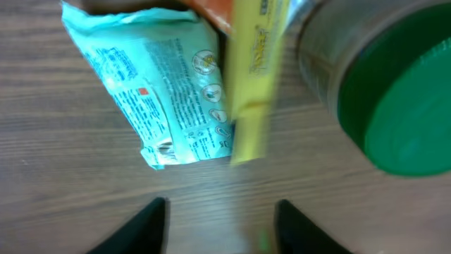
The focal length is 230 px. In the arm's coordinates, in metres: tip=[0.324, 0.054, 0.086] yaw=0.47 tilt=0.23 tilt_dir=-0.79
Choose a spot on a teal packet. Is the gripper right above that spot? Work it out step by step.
Teal packet: pixel (148, 49)
Spot straight below the gripper: (216, 113)
Error right in the picture: about -0.036 m
Error up in the picture: about 0.044 m
Picture right, in the arm's axes = (cos(yaw), sin(yaw)) = (cos(0.47), sin(0.47)) = (0.892, 0.453)
Picture up, in the arm's axes = (-sin(yaw), cos(yaw)) = (-0.453, 0.892)
Move = error right * picture right + error up * picture up = -0.036 * (0.892, 0.453) + 0.044 * (-0.453, 0.892) = (-0.052, 0.023) m
Target = tip + move = (0.324, 0.054) + (-0.052, 0.023) = (0.272, 0.077) m
Length of the move = sqrt((-0.052)^2 + 0.023^2) = 0.057 m
Lined up (within 0.02 m)? 0.057 >= 0.02, so no
